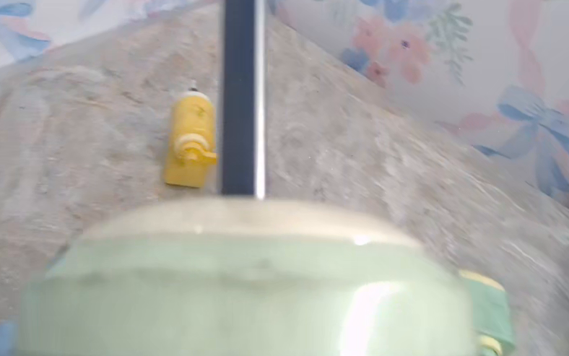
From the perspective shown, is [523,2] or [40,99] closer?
[40,99]

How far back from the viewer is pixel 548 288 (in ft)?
2.054

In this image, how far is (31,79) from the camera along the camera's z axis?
58.0 centimetres

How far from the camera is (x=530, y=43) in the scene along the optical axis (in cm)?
72.2

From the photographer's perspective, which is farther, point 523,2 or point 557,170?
point 557,170

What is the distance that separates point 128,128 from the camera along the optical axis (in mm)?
578

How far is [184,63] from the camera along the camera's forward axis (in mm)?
703

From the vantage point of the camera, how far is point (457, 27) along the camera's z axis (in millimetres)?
768

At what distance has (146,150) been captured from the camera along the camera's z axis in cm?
56.4

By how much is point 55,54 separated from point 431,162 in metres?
0.549

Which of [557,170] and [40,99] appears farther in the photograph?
[557,170]

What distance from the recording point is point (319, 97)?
2.453ft

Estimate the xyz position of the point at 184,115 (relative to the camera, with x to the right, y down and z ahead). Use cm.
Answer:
(-10.7, -6.2, 50.2)

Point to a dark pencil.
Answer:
(242, 79)

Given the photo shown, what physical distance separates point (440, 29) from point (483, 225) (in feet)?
0.997

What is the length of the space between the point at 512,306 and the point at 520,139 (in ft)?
1.001

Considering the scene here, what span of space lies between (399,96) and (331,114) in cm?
20.5

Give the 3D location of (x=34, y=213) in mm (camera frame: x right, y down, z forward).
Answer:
(-250, 32, 464)
